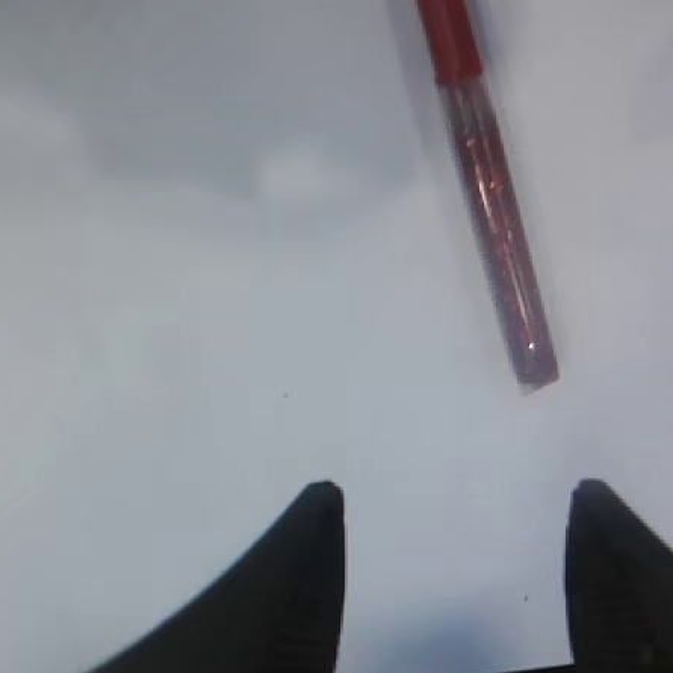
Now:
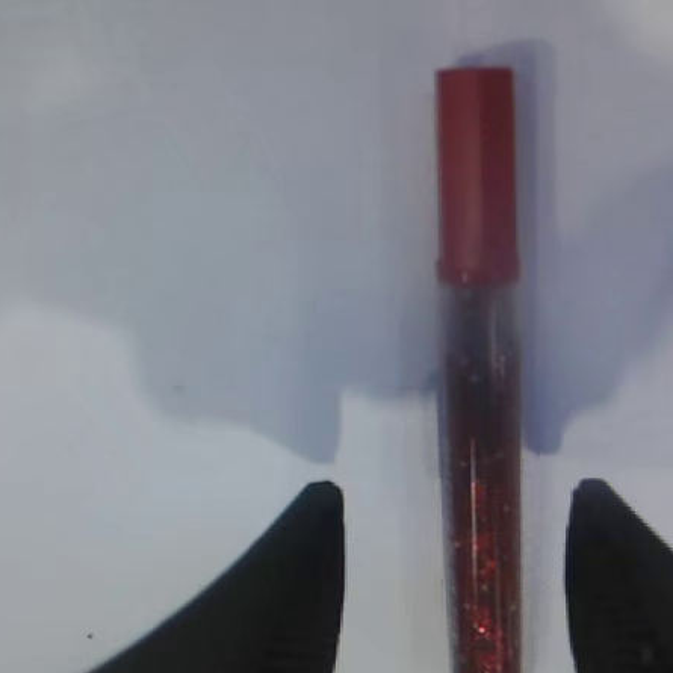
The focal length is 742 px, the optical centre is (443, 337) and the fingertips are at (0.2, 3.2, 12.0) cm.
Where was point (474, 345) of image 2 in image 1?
[467, 120]
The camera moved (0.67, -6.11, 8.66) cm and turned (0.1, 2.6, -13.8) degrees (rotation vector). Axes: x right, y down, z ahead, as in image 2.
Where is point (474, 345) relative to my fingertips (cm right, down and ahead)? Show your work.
Match in image 1: (467, 120)
Lens distortion: small
Corrected for the turn = (467, 120) rotated by (-0.1, -2.6, 13.8) degrees = (484, 130)
Shift in y = 130 - 345 = -215 px
Pixels from centre = 130 - 337 = -207 px
Depth = (focal length * move down - pixels from centre * move ahead) / shift = (742 * (-6.11) - (-207) * 8.66) / (-215) = (-4533.62 - (-1792.62)) / (-215) = -2741 / (-215) = 12.7 cm
Right of the camera = (x - centre x) * depth / focal length = (474 - 443) * 12.7 / 742 = 0.5 cm
Down from the camera = (y - centre y) * depth / focal length = (345 - 337) * 12.7 / 742 = 0.1 cm
Offset = (right, down, depth) - fingertips = (0.5, 0.1, 12.7) - (0.2, 3.2, 12.0) = (0.3, -3.1, 0.7) cm
Is that point where the fingertips would close? no
